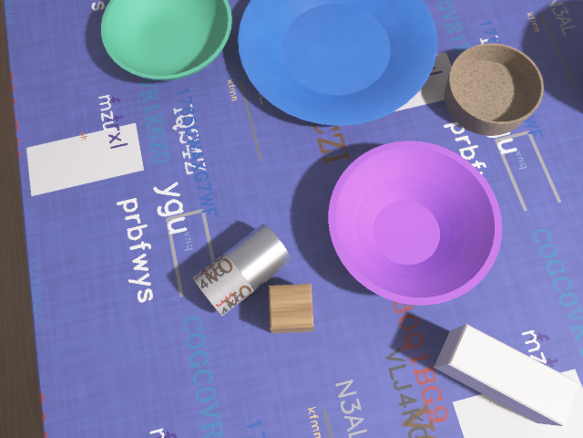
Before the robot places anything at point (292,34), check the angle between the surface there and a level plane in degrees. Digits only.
0
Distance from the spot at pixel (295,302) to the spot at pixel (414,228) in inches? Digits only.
4
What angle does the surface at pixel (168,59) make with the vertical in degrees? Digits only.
90
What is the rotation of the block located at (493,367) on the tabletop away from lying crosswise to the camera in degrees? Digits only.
29
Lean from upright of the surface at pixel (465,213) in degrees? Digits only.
44
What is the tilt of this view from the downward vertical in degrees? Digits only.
19
